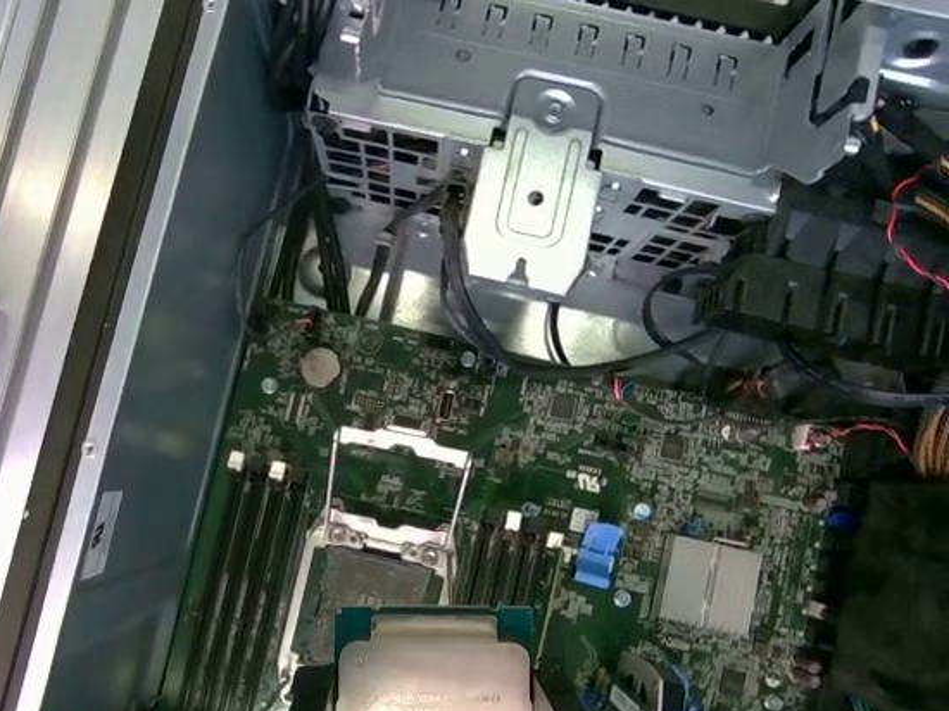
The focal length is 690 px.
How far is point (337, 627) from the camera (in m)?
0.153
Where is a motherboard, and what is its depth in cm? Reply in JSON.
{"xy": [394, 473], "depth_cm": 34.2}
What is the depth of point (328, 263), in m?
0.361
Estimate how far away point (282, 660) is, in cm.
33.3
